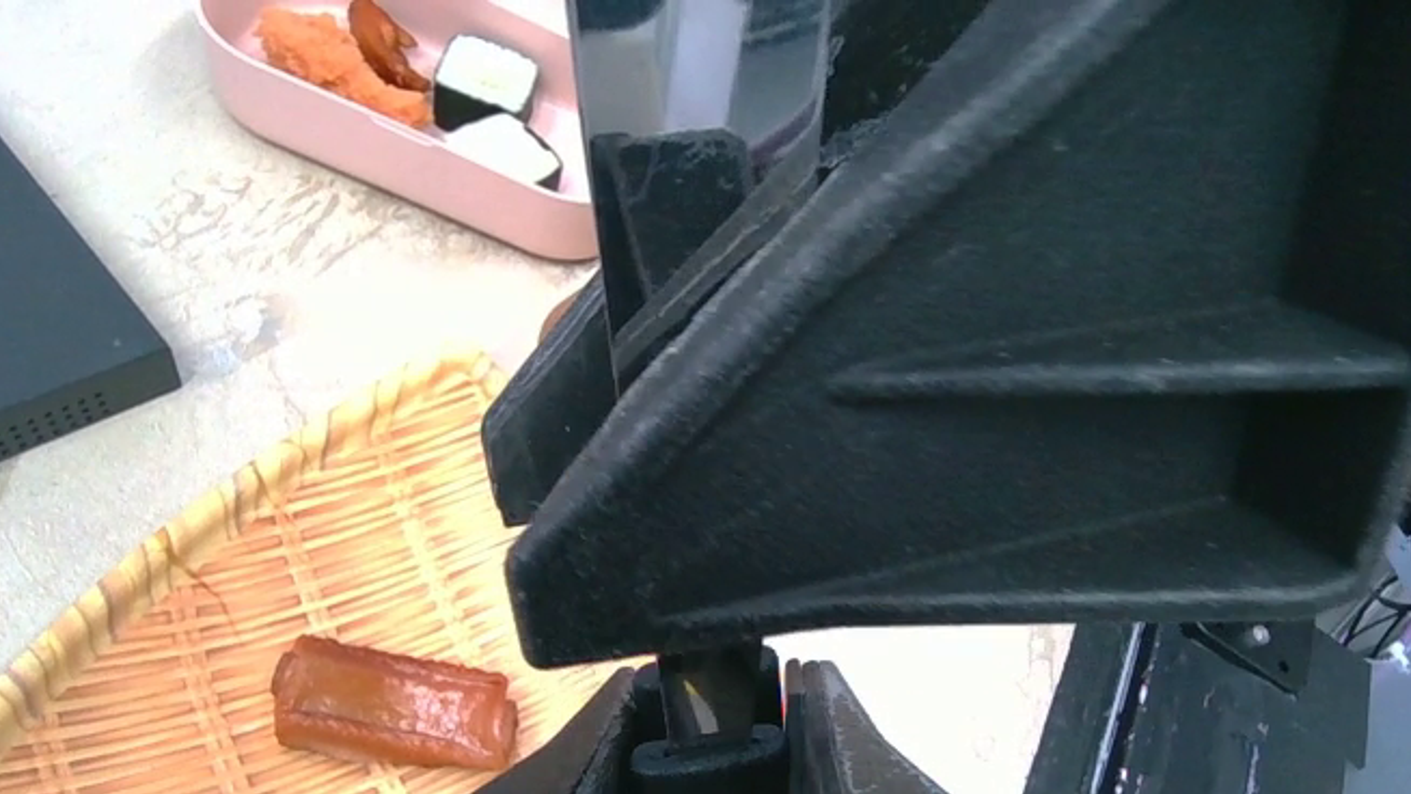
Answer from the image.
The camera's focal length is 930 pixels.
<question>Is the width of the food at (x=370, y=706) under 2 centimetres?</question>
<answer>No</answer>
<question>Vertical direction only, in the image: which way is the pink box at (x=395, y=156) from the food at (x=370, y=706), up or down?</question>
<answer>Up</answer>
